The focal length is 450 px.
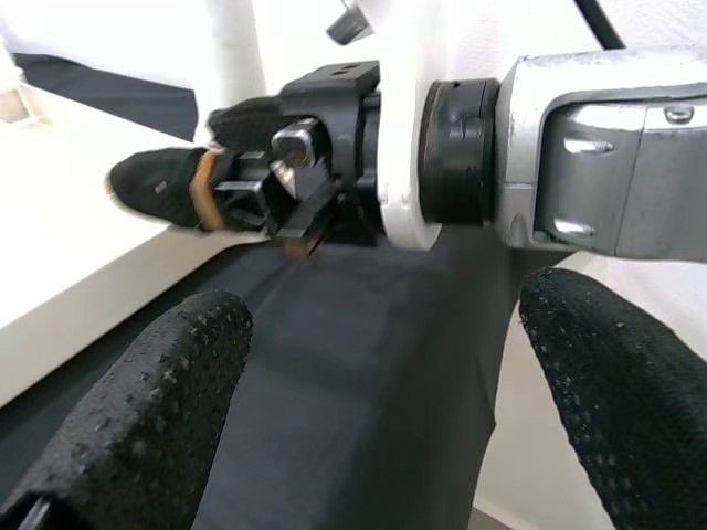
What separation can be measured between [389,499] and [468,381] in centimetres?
7.9

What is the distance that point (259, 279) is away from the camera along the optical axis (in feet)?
0.909

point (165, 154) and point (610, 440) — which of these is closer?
point (610, 440)

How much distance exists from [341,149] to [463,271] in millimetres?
168

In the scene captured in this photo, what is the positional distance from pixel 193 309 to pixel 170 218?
0.094m

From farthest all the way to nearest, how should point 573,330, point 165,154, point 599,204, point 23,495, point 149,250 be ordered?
1. point 149,250
2. point 165,154
3. point 599,204
4. point 573,330
5. point 23,495

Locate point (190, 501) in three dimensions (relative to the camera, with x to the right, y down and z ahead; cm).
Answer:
(-2.6, 3.6, 6.9)

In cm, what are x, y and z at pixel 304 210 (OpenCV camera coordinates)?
(-1.7, -1.7, 14.2)

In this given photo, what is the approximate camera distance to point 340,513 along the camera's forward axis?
0.173 metres

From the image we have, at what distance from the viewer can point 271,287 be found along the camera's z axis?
0.889ft

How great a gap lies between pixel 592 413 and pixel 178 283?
0.246 metres

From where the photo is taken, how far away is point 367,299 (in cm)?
26.3

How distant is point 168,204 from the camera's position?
16.0 centimetres

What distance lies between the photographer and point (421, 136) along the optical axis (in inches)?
4.94

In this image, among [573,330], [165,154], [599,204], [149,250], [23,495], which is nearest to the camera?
[23,495]

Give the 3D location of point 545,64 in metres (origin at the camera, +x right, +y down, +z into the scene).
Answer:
(0.046, -0.049, 0.109)

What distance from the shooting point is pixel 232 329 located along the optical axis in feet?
0.295

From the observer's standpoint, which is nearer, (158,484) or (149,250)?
(158,484)

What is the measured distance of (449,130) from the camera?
123 millimetres

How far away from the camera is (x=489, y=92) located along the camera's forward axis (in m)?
0.123

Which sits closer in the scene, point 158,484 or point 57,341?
point 158,484

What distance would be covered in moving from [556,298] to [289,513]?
13.9 cm

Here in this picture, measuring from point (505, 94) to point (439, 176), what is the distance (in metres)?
0.027
